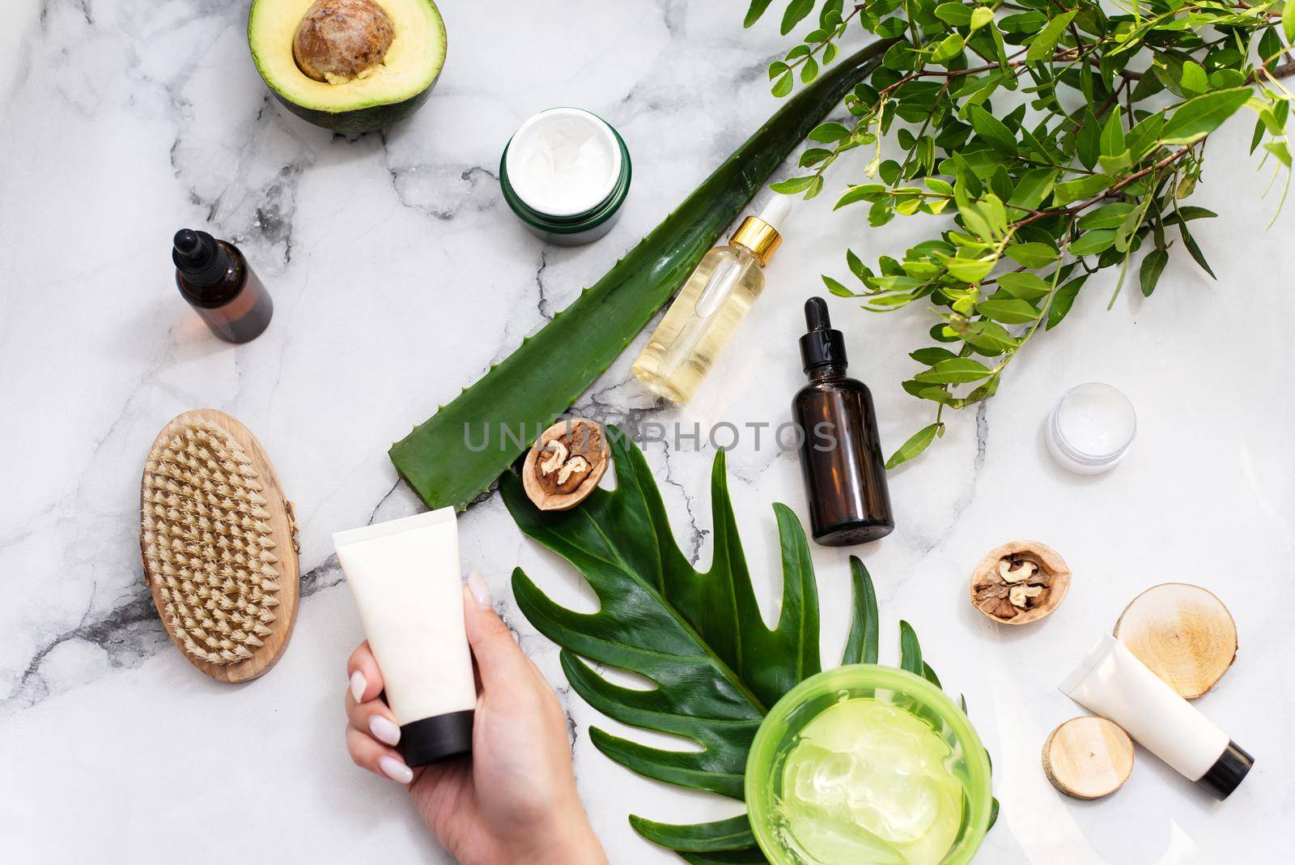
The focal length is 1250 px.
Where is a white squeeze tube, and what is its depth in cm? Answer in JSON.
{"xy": [416, 627], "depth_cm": 50.4}
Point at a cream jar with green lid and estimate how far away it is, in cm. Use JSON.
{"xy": [566, 175], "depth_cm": 56.7}
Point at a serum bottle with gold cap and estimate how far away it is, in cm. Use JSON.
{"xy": [710, 307], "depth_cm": 56.6}
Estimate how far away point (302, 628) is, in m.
0.562
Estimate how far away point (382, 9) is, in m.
0.548
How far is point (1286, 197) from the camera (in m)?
0.582
